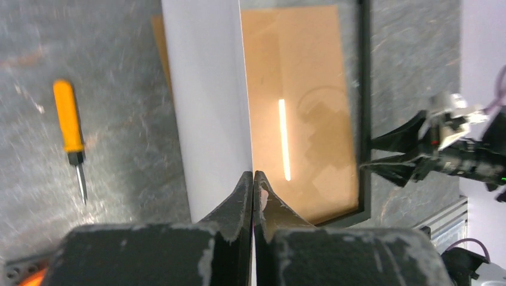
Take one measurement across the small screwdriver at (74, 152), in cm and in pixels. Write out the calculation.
Real span ~ 14.1 cm
Endpoints: (60, 79), (85, 204)
Span in the image = sqrt((85 - 60)**2 + (204 - 79)**2) = 127 px
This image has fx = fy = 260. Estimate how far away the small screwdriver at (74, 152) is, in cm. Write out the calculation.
Depth = focal length * real span / span in the image = 260 * 14.1 / 127 = 28.9 cm
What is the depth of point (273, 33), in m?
0.388
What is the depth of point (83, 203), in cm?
29.4
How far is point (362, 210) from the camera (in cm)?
52.3
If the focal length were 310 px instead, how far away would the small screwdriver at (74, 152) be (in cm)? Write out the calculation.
Depth = focal length * real span / span in the image = 310 * 14.1 / 127 = 34.4 cm
